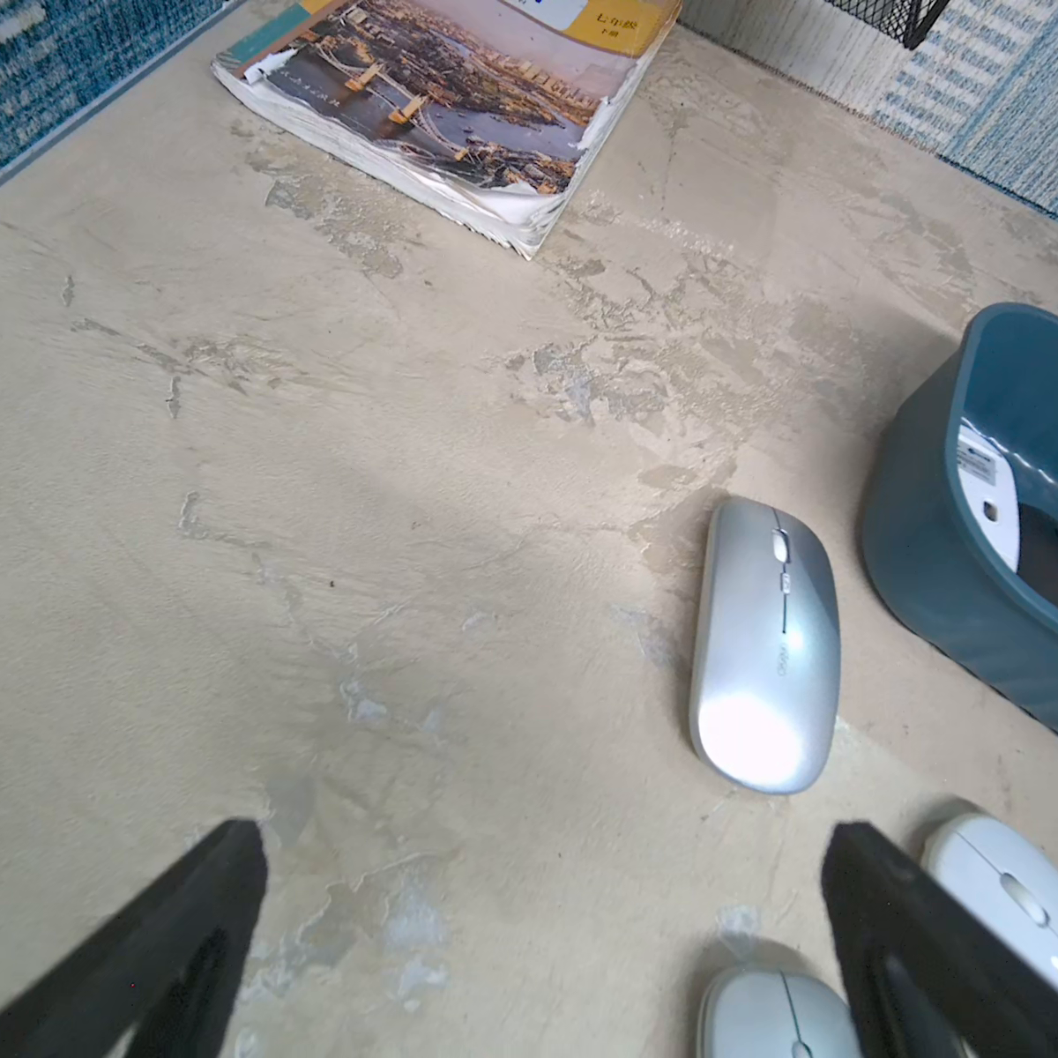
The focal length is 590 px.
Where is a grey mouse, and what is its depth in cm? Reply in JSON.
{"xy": [764, 670], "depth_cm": 20.8}
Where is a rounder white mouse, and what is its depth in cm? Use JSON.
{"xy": [987, 865], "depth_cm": 21.2}
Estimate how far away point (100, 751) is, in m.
0.172
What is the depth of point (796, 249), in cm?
35.5
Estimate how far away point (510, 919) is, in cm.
18.0
